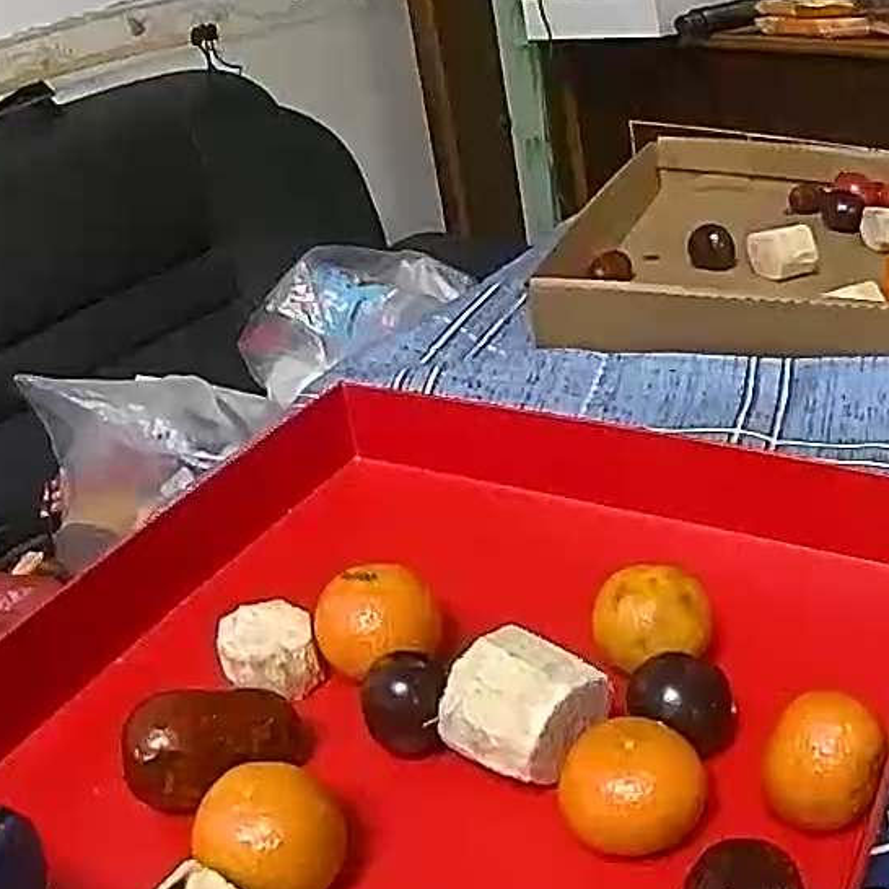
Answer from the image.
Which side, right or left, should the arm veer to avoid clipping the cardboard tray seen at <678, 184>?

Left

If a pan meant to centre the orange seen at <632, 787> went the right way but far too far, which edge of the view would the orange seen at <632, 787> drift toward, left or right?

Left

